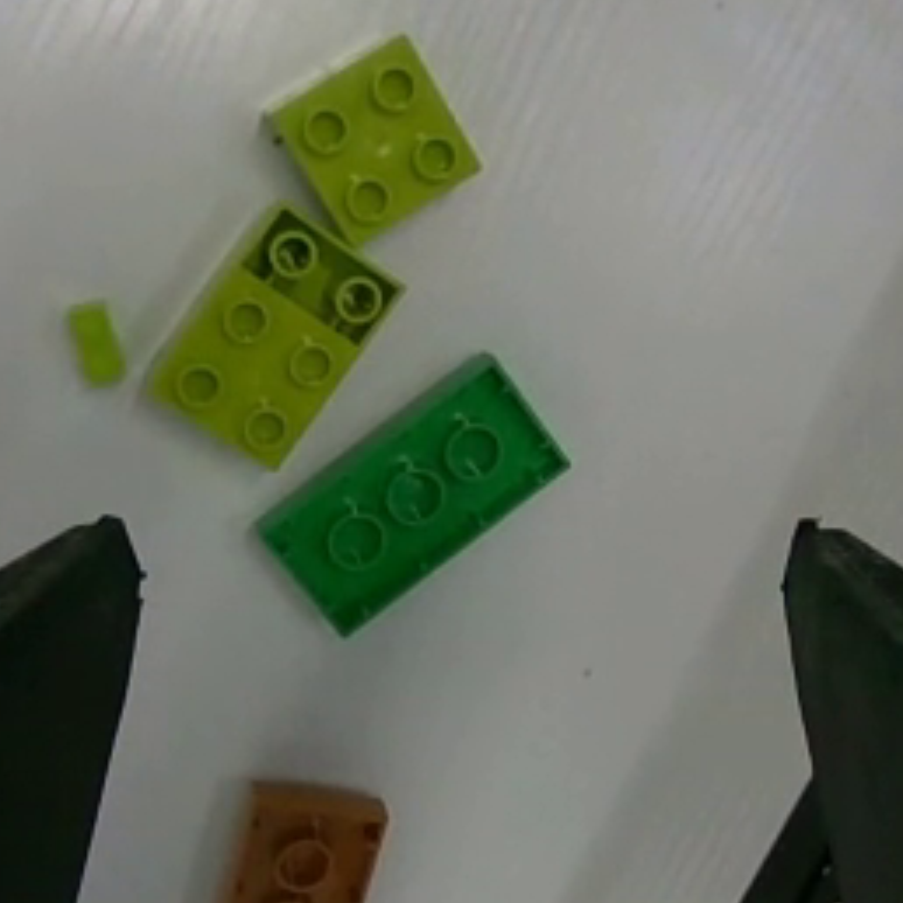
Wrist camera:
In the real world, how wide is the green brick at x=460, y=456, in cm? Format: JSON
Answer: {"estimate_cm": 3.3}
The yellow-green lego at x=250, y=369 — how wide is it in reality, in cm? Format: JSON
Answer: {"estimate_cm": 3.1}
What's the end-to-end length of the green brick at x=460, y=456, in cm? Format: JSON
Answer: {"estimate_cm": 6.3}
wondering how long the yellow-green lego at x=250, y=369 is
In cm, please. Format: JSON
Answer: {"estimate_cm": 4.6}
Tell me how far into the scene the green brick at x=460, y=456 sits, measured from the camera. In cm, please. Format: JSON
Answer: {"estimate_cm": 30.4}
